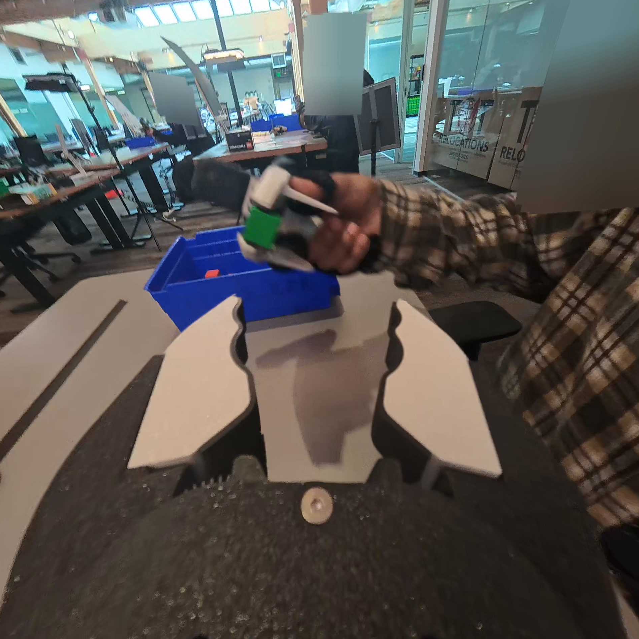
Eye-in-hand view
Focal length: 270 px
Query: As seen in the photo, which lies farther from the camera: the grey table at (68, 329) or the blue box at (276, 293)? Answer in JSON.
Result: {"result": "grey table"}
Query: As seen in the photo, which lies farther from the camera: the green cube at (261, 229) or point (318, 382)? Answer in JSON.
Result: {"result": "point (318, 382)"}
Query: As seen in the photo, which lies farther from the camera: point (63, 82) or point (38, 9)? Answer in JSON.
Result: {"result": "point (38, 9)"}
Query: As seen in the photo, which lies farther from the camera: point (498, 17) or point (620, 516)? Answer in JSON.
Result: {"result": "point (498, 17)"}
Query: As seen in the photo, which lies farther from the camera: point (364, 442) or point (431, 182)? Answer in JSON.
Result: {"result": "point (431, 182)"}
Query: Kindly provide the distance between the blue box at (276, 293) and point (63, 82). I need it in inches. Answer in JSON.
Result: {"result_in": 119.3}
Query: Next, the distance between point (364, 442) and point (498, 17). I need it in inches. Answer in JSON.
Result: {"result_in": 141.4}
